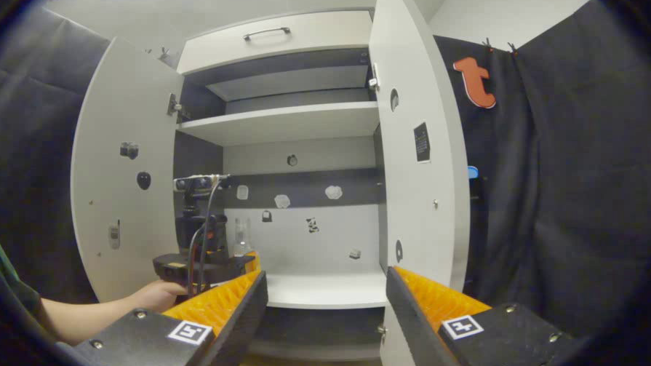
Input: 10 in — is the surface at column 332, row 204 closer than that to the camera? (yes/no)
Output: No.
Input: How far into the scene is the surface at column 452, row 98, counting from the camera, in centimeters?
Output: ~16.4 cm.
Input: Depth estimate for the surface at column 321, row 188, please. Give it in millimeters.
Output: ~713 mm.
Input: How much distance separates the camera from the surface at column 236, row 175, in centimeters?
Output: ~73.3 cm.
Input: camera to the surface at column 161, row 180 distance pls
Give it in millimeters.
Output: ~408 mm.
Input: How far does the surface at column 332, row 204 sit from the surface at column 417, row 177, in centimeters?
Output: ~47.0 cm.
